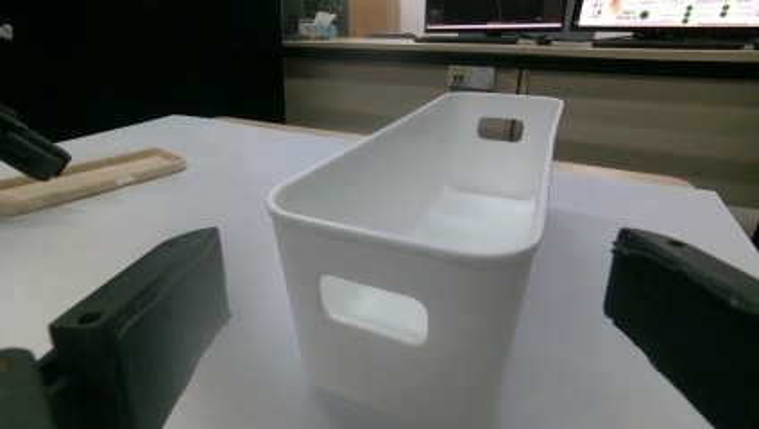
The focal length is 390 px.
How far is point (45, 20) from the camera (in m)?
1.16
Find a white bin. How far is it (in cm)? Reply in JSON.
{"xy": [409, 220], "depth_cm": 30.4}
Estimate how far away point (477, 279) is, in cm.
11.3
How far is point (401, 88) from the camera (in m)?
1.60
